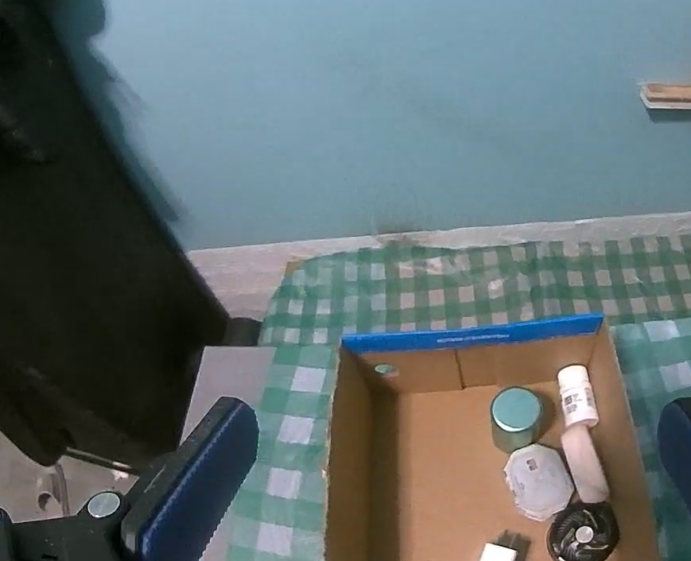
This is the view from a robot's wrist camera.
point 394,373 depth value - 45.4cm
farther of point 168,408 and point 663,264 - point 168,408
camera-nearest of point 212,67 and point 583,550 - point 583,550
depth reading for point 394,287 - 101.1cm
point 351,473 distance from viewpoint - 39.3cm
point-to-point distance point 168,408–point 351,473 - 80.7cm
